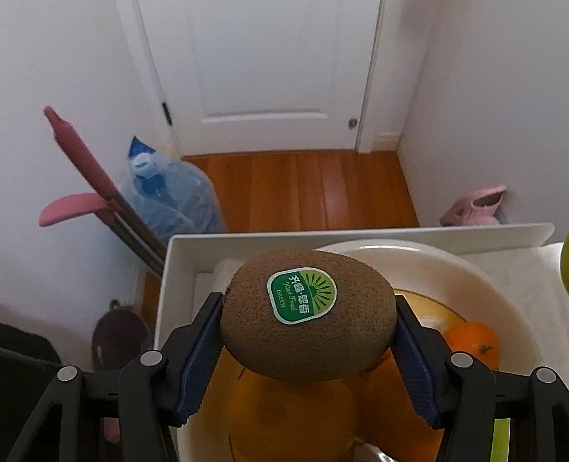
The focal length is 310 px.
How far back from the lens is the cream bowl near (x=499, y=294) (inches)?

5.6

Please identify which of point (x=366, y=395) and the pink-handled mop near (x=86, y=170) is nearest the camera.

point (x=366, y=395)

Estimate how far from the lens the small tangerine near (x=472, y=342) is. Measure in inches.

5.0

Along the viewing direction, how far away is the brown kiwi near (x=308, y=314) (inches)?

3.3

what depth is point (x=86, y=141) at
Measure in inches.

25.9

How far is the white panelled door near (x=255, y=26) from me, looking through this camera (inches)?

30.9

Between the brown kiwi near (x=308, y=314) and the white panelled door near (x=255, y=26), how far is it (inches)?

37.8

